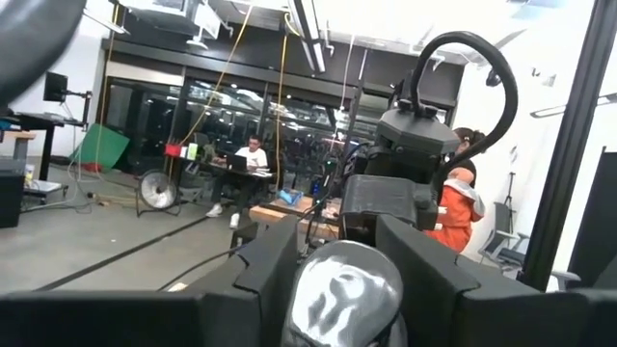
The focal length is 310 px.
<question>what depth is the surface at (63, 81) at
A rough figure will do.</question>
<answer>approximately 347 centimetres</answer>
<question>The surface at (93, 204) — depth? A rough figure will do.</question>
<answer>approximately 371 centimetres</answer>
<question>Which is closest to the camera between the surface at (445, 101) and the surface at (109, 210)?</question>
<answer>the surface at (109, 210)</answer>
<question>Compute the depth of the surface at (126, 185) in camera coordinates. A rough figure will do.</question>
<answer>approximately 456 centimetres</answer>
